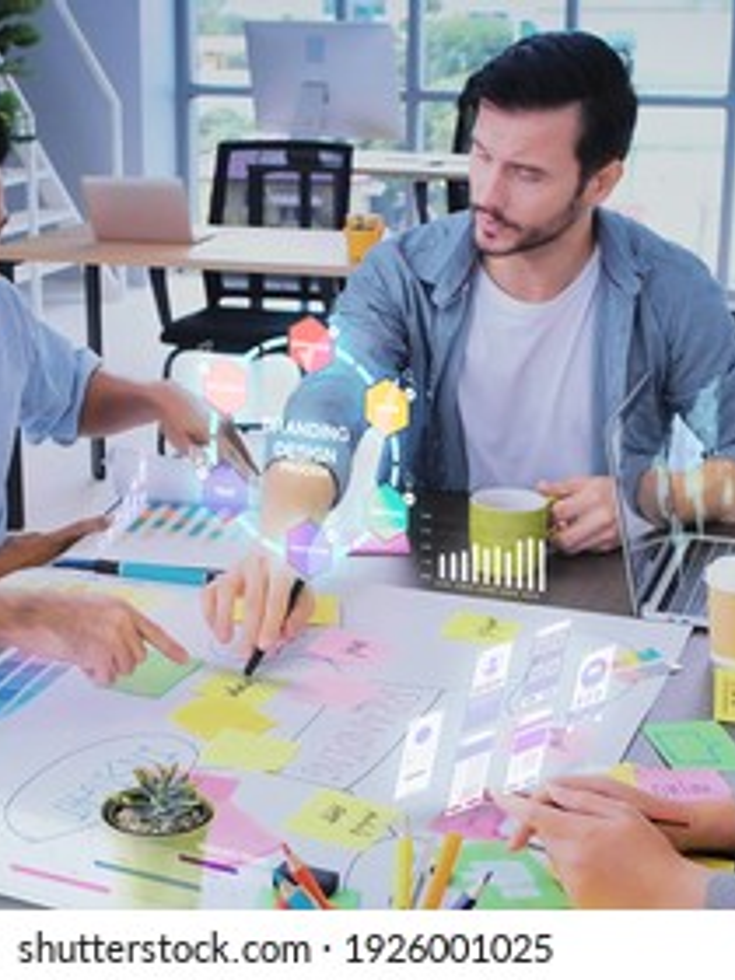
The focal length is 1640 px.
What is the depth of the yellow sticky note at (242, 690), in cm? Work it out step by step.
Edge pixels: (197, 687), (280, 691)
Real size across the line of sight ≈ 6.8 cm
Apparent size = √((280 - 197)² + (691 - 687)²) = 83 px
Depth = focal length · real size / apparent size = 1640 · 6.8 / 83 = 134.4 cm
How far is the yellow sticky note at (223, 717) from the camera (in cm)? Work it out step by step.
Edge pixels: (171, 717), (270, 718)
Real size across the line of sight ≈ 7.7 cm
Apparent size = √((270 - 171)² + (718 - 717)²) = 99 px
Depth = focal length · real size / apparent size = 1640 · 7.7 / 99 = 127.6 cm
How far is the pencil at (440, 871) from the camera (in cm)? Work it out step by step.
Edge pixels: (456, 833), (427, 910)
Real size across the line of sight ≈ 4.9 cm
Apparent size = √((456 - 427)² + (910 - 833)²) = 82 px
Depth = focal length · real size / apparent size = 1640 · 4.9 / 82 = 98.0 cm
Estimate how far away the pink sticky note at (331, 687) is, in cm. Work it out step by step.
Edge pixels: (294, 684), (373, 694)
Real size across the line of sight ≈ 6.5 cm
Apparent size = √((373 - 294)² + (694 - 684)²) = 80 px
Depth = focal length · real size / apparent size = 1640 · 6.5 / 80 = 133.2 cm
